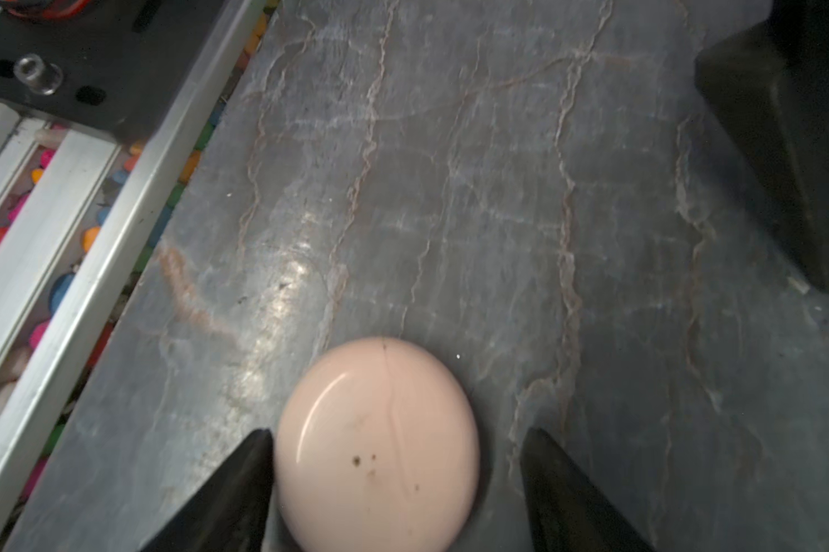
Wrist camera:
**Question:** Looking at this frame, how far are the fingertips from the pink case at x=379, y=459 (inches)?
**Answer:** Estimated at 0.5 inches.

